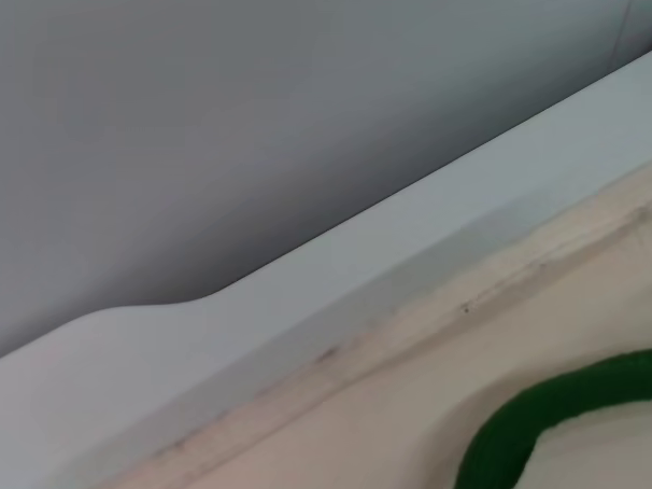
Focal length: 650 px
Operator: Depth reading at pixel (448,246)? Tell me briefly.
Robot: Roughly 307 millimetres.
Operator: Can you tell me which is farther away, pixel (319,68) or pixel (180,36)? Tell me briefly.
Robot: Pixel (319,68) is deeper.
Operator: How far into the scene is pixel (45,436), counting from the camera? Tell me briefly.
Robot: I'd say 270 millimetres.
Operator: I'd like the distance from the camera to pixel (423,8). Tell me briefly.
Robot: Estimated at 297 millimetres.
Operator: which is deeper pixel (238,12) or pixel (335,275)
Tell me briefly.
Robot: Pixel (335,275) lies farther out.
